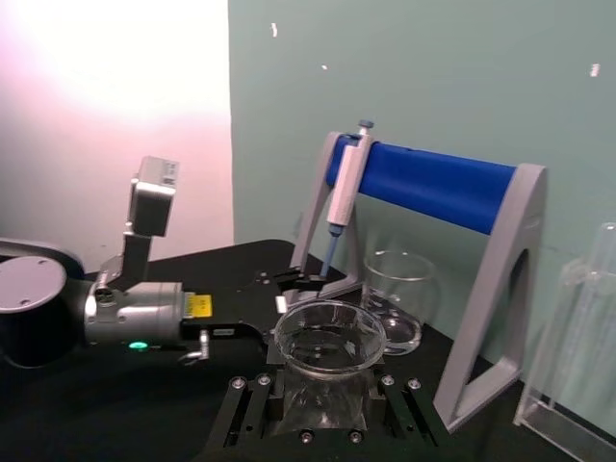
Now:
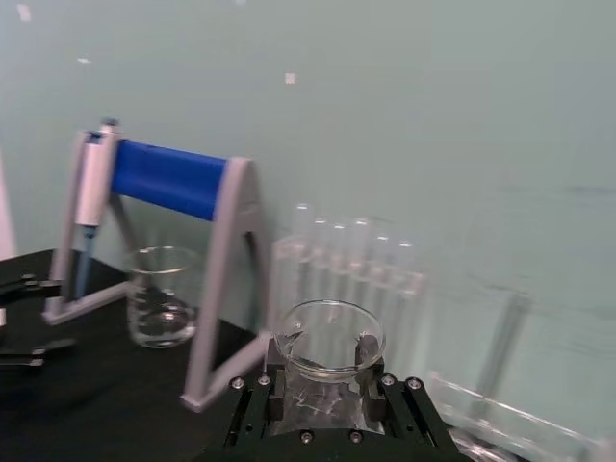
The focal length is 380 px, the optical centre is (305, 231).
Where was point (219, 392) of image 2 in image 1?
[465, 418]
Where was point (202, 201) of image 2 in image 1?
[477, 210]
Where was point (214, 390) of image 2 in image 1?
[461, 415]
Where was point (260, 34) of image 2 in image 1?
[556, 21]
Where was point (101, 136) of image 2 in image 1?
[359, 138]
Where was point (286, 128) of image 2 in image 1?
[576, 131]
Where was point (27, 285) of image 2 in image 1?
[299, 277]
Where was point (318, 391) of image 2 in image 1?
moved
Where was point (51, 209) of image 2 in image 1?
[272, 203]
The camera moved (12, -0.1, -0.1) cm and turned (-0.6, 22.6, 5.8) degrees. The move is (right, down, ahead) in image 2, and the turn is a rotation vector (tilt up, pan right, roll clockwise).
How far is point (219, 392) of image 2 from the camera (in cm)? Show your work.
Match in image 1: (465, 418)
Lens distortion: small
Corrected for the turn = (465, 418) rotated by (0.6, -22.6, -5.8) degrees = (322, 389)
Parallax in x = 322 − 219 = 103 px
Pixels from centre = 322 − 305 = 17 px
Depth = (focal length × move right − pixels from centre × move ahead) / parallax = (380 × 12 − 17 × (-0.1)) / 103 = (4560 − (-1.7)) / 103 = 4561.7 / 103 = 44.3 cm
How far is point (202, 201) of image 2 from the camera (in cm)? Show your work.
Match in image 1: (477, 210)
Lens distortion: small
Corrected for the turn = (477, 210) rotated by (0.6, -22.6, -5.8) degrees = (314, 199)
Parallax in x = 314 − 202 = 112 px
Pixels from centre = 314 − 305 = 9 px
Depth = (focal length × move right − pixels from centre × move ahead) / parallax = (380 × 12 − 9 × (-0.1)) / 112 = (4560 − (-0.9)) / 112 = 4560.9 / 112 = 40.7 cm
